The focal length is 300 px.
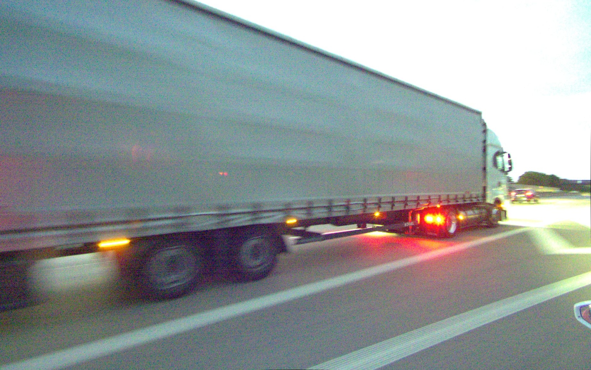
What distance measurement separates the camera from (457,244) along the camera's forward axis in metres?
7.83

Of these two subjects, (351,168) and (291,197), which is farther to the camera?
(351,168)

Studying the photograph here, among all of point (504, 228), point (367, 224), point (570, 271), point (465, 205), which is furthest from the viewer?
point (504, 228)

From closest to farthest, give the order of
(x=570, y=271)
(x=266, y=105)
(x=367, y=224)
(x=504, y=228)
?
(x=266, y=105) → (x=570, y=271) → (x=367, y=224) → (x=504, y=228)

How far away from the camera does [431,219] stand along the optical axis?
8499mm

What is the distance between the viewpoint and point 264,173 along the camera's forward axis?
192 inches

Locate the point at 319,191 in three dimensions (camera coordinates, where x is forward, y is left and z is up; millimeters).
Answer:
(5541, -399, -80)

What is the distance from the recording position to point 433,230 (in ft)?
27.9

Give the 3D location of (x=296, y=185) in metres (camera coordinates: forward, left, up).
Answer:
(5.20, 0.03, 0.02)

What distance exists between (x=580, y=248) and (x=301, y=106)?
7.63m

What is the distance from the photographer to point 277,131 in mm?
5053

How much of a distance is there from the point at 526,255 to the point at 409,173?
298 centimetres

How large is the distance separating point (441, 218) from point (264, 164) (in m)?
6.46

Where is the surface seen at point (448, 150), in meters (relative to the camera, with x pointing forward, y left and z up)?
(8.92, -4.44, 1.05)

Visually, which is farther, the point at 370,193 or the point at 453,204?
the point at 453,204

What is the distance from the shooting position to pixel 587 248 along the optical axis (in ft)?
24.3

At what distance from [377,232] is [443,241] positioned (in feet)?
7.35

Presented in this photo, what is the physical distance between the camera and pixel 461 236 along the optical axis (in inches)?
361

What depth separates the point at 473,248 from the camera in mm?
7345

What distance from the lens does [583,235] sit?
9.38m

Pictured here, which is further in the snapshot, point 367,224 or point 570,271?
point 367,224

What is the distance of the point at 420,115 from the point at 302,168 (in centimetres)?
443

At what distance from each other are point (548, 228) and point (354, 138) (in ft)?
30.9
